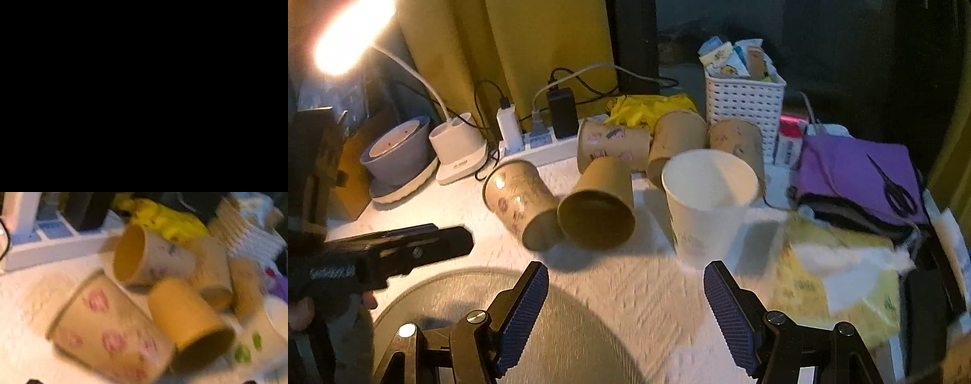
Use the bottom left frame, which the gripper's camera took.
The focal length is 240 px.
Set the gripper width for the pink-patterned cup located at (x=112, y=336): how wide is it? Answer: 8.3 centimetres
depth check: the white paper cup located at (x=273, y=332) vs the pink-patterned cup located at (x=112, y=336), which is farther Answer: The white paper cup
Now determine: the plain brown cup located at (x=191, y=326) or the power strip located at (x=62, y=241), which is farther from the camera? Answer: The power strip
